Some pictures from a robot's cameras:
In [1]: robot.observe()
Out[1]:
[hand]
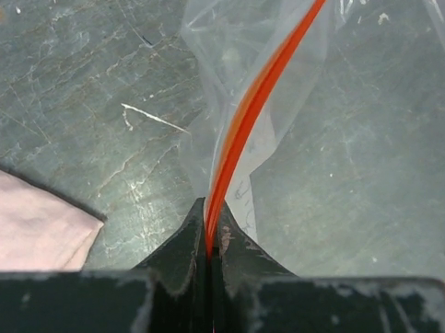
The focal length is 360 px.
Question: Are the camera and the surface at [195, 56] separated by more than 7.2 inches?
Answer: yep

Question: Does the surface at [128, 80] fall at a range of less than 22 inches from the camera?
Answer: yep

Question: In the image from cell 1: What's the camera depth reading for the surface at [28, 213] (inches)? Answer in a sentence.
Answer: Measured from the camera, the surface at [28, 213] is 12.1 inches away.

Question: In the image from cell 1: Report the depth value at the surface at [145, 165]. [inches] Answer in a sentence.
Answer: The range from the camera to the surface at [145, 165] is 13.0 inches.

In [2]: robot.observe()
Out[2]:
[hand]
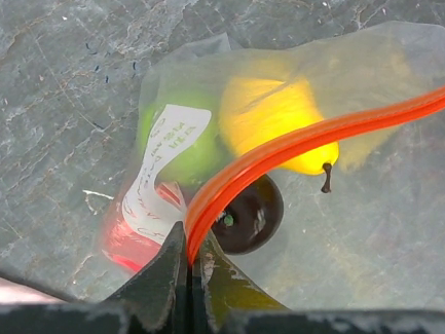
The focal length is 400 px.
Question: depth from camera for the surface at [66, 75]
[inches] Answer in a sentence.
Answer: The image puts the surface at [66, 75] at a depth of 14.1 inches.

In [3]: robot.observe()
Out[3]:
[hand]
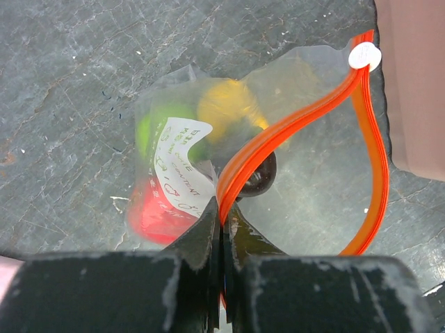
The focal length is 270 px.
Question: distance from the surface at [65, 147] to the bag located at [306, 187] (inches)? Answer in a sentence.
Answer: A string stretched from the surface at [65, 147] to the bag located at [306, 187] would measure 12.4 inches.

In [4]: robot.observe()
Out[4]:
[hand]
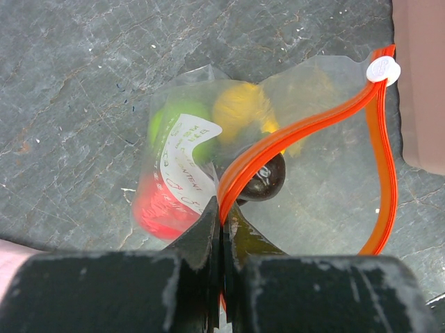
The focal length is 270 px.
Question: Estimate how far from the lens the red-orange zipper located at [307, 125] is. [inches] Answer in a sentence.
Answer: The camera sees the red-orange zipper located at [307, 125] at a depth of 5.8 inches.

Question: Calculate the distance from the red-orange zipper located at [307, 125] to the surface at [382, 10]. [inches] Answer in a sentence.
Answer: A straight line from the red-orange zipper located at [307, 125] to the surface at [382, 10] would be 12.5 inches long.

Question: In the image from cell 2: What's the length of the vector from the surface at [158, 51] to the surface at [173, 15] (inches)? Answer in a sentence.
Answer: A string stretched from the surface at [158, 51] to the surface at [173, 15] would measure 1.4 inches.

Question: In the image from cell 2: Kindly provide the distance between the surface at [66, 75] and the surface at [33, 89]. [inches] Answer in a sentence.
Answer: Taking depth into account, the surface at [66, 75] and the surface at [33, 89] are 1.3 inches apart.

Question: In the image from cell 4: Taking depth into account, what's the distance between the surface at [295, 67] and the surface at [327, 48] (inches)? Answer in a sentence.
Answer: The surface at [295, 67] and the surface at [327, 48] sit about 1.9 inches from each other.

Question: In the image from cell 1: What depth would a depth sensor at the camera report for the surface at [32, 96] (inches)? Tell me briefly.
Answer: The depth of the surface at [32, 96] is 12.4 inches.

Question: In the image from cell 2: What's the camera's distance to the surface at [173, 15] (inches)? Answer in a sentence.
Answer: The distance from the camera to the surface at [173, 15] is 14.2 inches.

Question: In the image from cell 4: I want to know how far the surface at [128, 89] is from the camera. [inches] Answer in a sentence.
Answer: The surface at [128, 89] appears at a camera distance of 13.5 inches.

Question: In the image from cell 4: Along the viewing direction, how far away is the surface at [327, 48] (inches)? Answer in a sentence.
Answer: Relative to the camera, the surface at [327, 48] sits at a depth of 13.8 inches.

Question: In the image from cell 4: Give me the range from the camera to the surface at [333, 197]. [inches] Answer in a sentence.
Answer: The estimated depth of the surface at [333, 197] from the camera is 14.2 inches.

